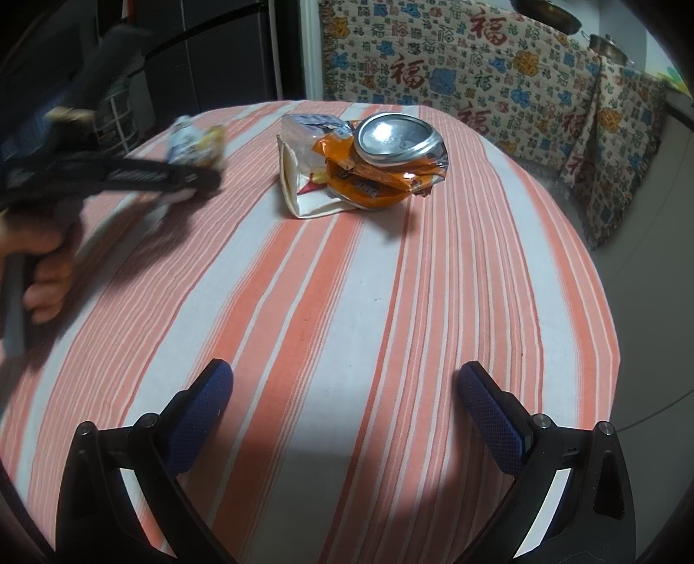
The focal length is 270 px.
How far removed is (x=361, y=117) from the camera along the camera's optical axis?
313 mm

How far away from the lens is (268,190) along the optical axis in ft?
0.656

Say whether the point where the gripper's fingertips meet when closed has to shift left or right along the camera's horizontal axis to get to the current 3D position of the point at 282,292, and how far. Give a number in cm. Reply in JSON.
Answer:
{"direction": "left", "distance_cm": 3.4}

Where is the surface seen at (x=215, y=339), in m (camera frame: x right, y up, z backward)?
(-0.064, -0.026, -0.120)

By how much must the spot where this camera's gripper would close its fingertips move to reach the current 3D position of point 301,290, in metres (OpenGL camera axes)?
(-0.024, 0.034, -0.010)

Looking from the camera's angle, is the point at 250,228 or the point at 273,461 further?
the point at 250,228

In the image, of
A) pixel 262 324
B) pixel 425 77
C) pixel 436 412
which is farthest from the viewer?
pixel 425 77

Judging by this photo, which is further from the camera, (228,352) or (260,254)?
(260,254)

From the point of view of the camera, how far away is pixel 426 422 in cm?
9.6

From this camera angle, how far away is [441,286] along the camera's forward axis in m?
0.139

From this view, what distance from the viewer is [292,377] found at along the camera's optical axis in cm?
11.0

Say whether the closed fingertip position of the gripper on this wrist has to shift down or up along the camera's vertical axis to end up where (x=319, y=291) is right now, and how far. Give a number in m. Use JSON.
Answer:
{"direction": "up", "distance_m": 0.034}

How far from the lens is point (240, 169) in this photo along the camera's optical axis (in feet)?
0.747

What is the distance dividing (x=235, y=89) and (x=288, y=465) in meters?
1.253

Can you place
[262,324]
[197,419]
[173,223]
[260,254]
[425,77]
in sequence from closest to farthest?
[197,419], [262,324], [260,254], [173,223], [425,77]

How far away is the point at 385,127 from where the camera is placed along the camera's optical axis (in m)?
0.143

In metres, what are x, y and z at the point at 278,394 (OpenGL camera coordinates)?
(-0.028, -0.046, -0.105)

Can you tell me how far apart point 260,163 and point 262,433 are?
231 mm

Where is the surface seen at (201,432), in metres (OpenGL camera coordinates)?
(-0.051, -0.052, -0.075)

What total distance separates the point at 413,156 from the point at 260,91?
3.481 feet

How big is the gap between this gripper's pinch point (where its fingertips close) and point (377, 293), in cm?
3.8

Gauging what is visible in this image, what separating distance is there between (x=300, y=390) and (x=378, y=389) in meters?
0.033

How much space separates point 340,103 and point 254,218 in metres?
0.323

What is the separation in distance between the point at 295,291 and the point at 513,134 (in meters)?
0.976

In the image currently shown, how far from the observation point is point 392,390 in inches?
4.17

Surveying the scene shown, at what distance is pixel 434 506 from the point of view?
0.073 m
